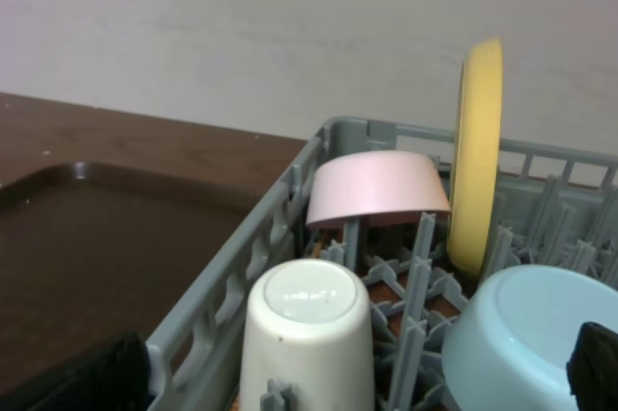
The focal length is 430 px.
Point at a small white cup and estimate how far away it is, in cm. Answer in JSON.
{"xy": [307, 334], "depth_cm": 18.4}
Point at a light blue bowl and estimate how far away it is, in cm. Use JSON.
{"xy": [509, 341], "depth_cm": 20.5}
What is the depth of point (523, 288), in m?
0.236
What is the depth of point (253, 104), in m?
0.625
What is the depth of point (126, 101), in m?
0.671
